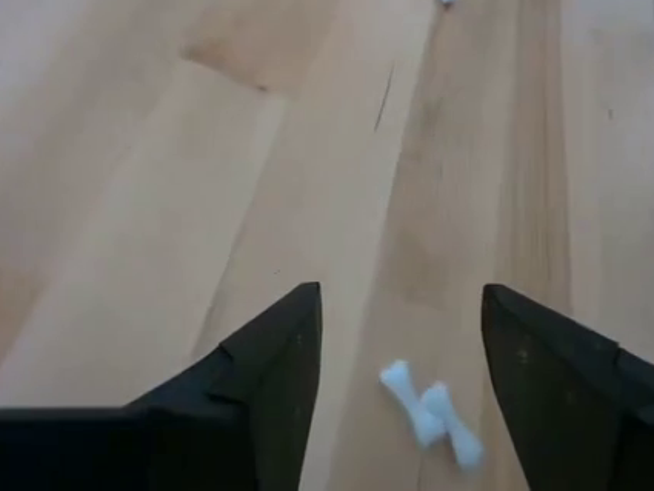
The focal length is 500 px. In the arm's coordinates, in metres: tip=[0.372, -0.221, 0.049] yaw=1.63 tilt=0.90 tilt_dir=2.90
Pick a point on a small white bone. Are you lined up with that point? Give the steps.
Small white bone: pixel (396, 376)
Spot straight below the gripper: (335, 356)
Offset right in the picture ≈ 0.020 m
Offset up in the picture ≈ -0.005 m
Picture right, in the arm's axes = (cos(yaw), sin(yaw)) = (cos(1.63), sin(1.63)) = (-0.059, 0.998)
Picture up, in the arm's axes = (-sin(yaw), cos(yaw)) = (-0.998, -0.059)
Move = offset right * picture right + offset up * picture up = 0.020 * (-0.059, 0.998) + (-0.005) * (-0.998, -0.059) = (0.004, 0.020) m
New position = tip + move = (0.372, -0.221) + (0.004, 0.020) = (0.376, -0.201) m
Distance to move = sqrt(0.004^2 + 0.020^2) = 0.02040 m
Lined up (within 0.02 m)? 0.02040 >= 0.02, so no
